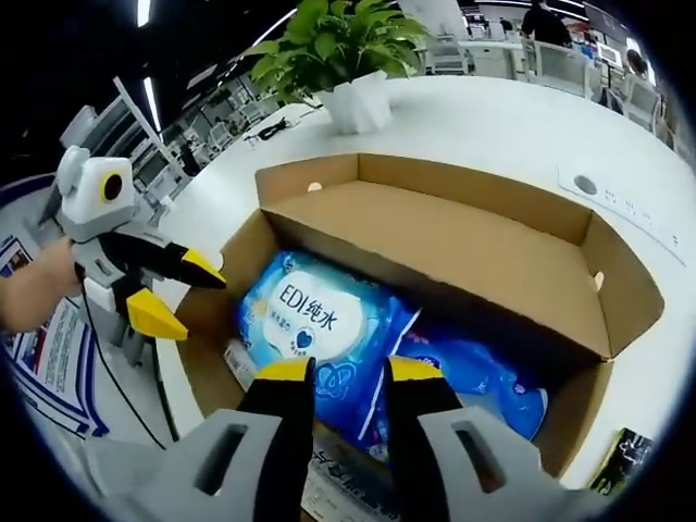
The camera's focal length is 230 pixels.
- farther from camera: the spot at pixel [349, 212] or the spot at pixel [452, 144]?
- the spot at pixel [452, 144]
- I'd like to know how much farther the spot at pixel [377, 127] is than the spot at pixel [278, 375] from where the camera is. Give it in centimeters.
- 35.7 centimeters
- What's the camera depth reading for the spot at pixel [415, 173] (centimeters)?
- 24.4 centimeters
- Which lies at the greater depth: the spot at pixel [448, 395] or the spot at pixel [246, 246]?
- the spot at pixel [246, 246]
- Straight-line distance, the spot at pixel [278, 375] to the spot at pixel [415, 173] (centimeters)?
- 24.1 centimeters
